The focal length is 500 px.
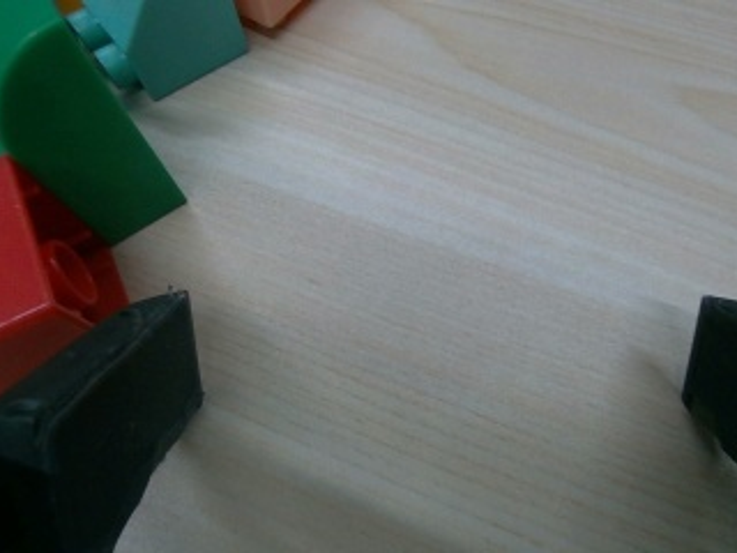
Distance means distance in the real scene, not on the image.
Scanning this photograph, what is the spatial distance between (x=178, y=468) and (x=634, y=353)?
0.09m

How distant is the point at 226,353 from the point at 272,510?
3.1 centimetres

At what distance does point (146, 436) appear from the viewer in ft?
0.23

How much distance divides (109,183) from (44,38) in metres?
0.03

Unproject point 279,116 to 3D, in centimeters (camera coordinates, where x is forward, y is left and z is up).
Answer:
(12.7, 2.2, 4.0)

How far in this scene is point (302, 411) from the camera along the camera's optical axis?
96 mm

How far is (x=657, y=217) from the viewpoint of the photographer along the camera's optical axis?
110mm

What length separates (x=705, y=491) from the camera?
8.6 cm

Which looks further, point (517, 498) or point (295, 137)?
point (295, 137)

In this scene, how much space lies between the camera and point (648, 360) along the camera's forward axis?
0.10m

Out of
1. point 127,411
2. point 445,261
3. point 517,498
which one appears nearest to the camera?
point 127,411

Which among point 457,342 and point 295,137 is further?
point 295,137

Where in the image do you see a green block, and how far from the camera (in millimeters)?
(63, 127), 86 millimeters

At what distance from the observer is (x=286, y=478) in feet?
0.30

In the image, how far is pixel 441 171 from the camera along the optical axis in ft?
0.39

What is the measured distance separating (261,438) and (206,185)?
0.06 meters

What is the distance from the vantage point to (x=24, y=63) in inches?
2.97

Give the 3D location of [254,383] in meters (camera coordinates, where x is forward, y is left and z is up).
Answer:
(0.099, 0.022, -0.021)
